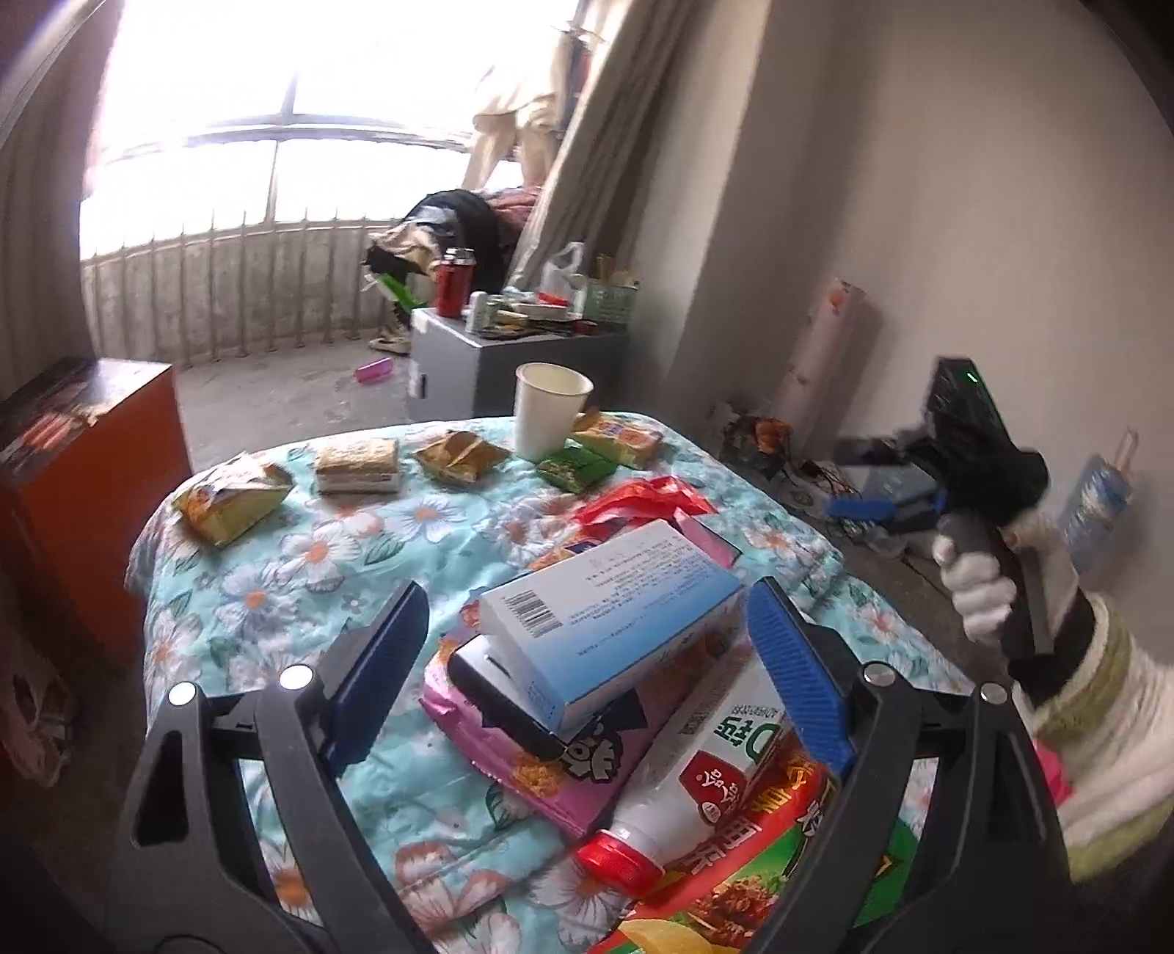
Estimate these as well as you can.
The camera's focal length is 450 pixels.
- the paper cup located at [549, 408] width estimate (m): 0.064
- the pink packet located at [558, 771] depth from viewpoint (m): 0.174
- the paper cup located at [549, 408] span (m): 0.090
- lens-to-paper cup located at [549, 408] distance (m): 0.406
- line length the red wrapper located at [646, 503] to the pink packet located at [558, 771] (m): 0.201
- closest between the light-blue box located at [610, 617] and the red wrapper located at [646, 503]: light-blue box
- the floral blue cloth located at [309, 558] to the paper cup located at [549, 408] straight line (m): 0.242
